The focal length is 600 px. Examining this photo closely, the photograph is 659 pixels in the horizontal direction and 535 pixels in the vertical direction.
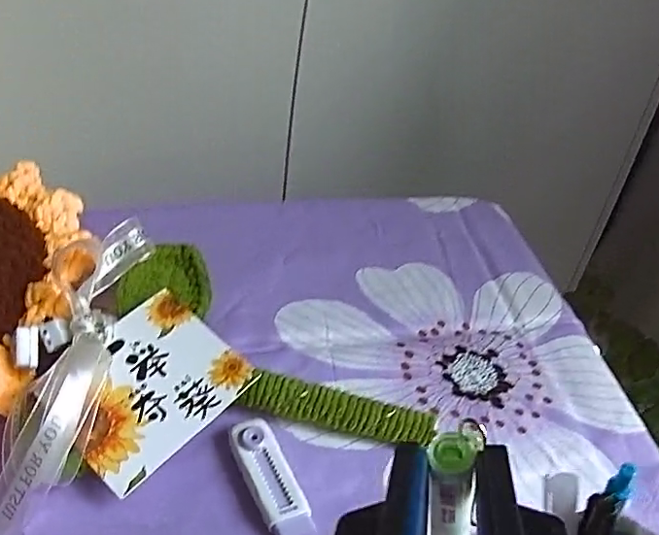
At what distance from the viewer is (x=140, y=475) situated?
0.289 meters

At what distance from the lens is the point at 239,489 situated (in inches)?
12.33

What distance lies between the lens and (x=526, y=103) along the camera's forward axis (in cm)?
75.4

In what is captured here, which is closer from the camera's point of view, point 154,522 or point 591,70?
point 154,522

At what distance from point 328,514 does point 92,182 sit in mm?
538

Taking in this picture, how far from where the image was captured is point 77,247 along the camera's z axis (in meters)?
0.357

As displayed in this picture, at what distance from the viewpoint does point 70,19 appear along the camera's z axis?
1.831 feet

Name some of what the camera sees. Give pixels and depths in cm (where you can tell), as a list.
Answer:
- white cutter (269, 482): 30.4 cm
- green pen (449, 533)

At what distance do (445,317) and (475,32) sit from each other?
0.413 m

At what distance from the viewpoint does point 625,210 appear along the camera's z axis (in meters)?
0.944

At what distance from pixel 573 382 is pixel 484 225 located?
189 mm

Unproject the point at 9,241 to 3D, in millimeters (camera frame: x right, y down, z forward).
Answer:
(-210, -20, 348)

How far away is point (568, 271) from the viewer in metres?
1.000

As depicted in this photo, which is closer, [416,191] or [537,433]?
[537,433]

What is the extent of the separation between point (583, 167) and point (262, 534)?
2.501 feet

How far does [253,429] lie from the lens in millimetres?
324

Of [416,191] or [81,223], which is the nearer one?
[81,223]

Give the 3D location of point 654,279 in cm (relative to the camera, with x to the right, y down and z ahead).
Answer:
(53.5, 1.4, 88.5)
